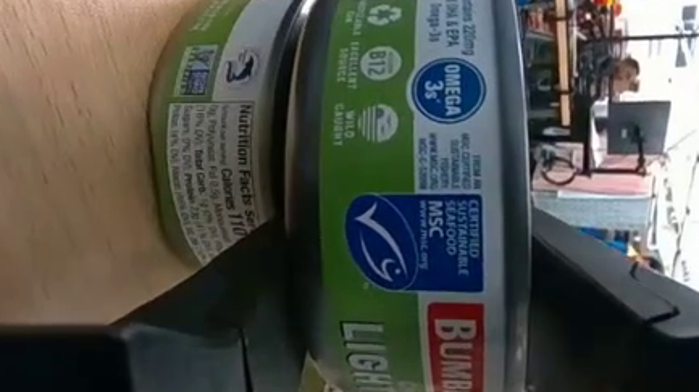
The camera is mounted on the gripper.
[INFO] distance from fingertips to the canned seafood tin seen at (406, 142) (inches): 1.2
